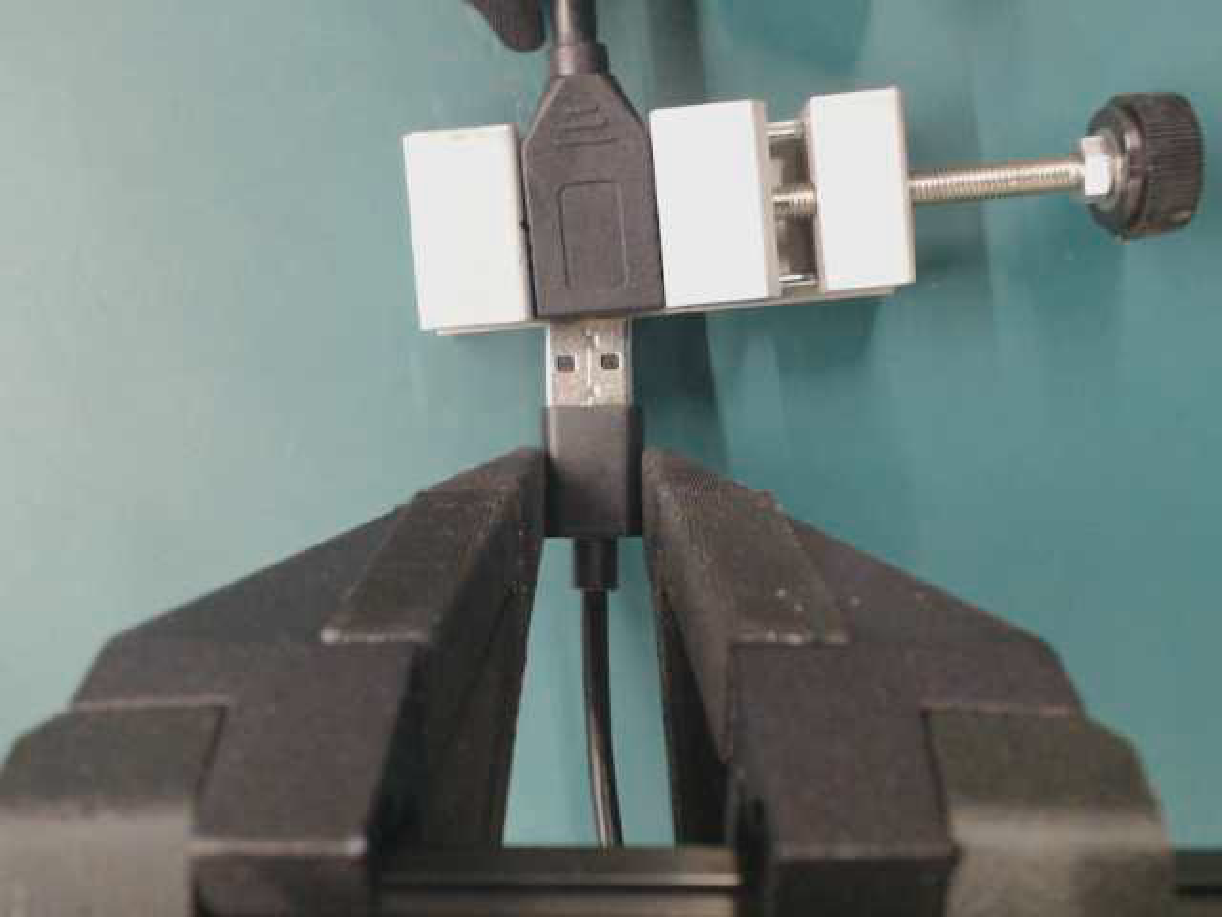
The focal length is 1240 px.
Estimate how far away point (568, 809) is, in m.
0.176
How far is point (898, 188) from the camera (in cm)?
14.8
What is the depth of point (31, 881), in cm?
6.5
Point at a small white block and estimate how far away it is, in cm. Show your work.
Position in the image: (711, 148)
Edge pixels: (707, 106), (723, 300)
Span in pixels = √((723 − 707)² + (300 − 106)²) = 195 px
True span ≈ 2.3 cm
Distance from the camera = focal length × true span ÷ span in pixels = 1240 × 2.3 ÷ 195 = 14.6 cm
